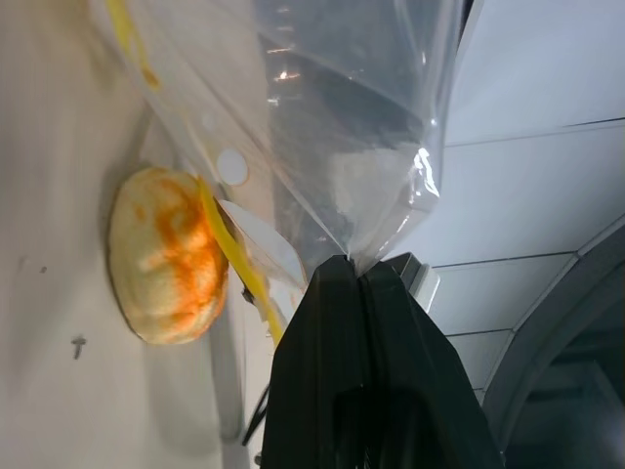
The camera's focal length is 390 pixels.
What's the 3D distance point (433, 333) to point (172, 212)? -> approx. 6 in
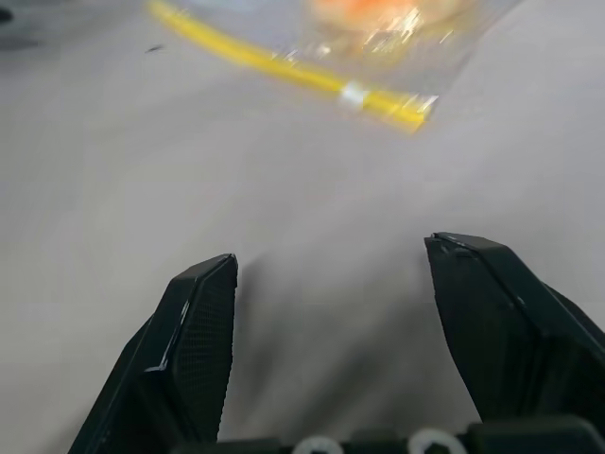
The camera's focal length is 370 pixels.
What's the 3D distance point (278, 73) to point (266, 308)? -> approx. 5 in
